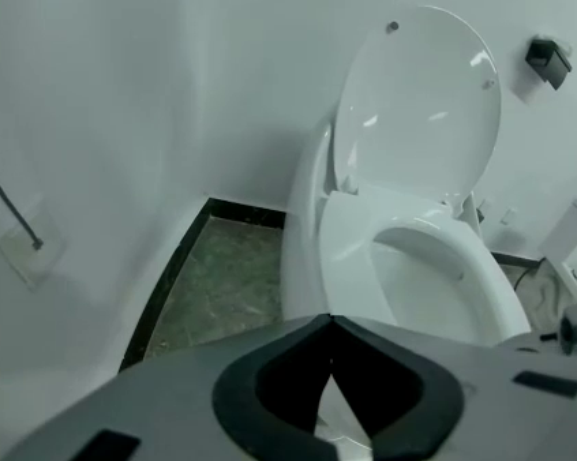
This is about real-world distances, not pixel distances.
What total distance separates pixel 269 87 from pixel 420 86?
1.457 feet

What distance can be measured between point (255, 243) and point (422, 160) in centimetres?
63.8

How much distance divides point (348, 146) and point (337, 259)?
0.210m

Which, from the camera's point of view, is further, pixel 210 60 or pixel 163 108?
pixel 210 60

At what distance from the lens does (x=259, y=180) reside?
76.9 cm

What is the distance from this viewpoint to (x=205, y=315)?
0.605m

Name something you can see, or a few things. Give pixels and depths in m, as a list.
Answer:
- seat (471, 262): 0.287 m

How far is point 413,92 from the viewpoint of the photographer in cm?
28.6

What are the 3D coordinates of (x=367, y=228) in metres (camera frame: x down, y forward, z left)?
(-0.002, 0.307, -0.123)

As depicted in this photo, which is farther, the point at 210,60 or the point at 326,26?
the point at 210,60

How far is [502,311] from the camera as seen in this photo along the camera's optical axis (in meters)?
0.225

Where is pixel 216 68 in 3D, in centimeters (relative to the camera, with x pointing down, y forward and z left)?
(-48.3, 52.4, 24.1)

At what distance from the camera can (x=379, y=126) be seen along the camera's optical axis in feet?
1.055

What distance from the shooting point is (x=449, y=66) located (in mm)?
246

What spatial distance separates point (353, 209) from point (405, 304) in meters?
0.272

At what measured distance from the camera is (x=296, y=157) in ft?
2.273

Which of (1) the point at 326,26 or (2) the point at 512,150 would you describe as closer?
(1) the point at 326,26

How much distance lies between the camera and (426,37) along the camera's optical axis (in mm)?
225
